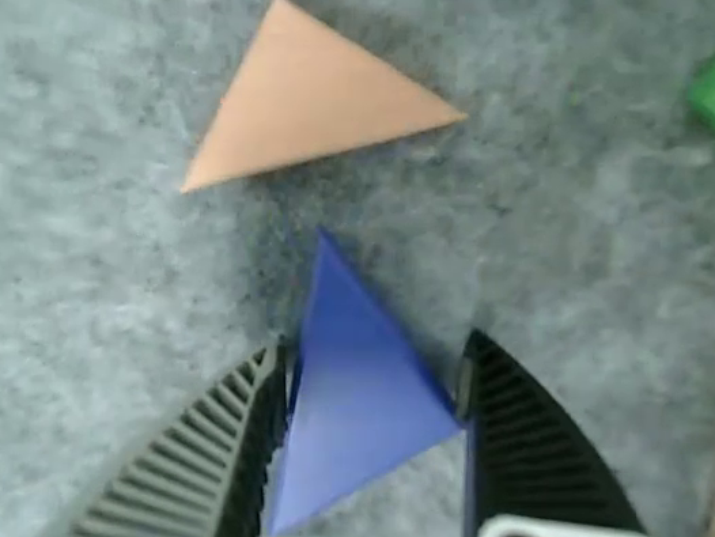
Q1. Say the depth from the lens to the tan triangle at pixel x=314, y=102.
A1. 0.10m, roughly.

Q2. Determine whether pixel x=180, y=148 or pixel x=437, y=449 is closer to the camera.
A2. Pixel x=180, y=148 is closest.

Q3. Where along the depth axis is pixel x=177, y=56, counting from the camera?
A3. It's about 0.10m away.

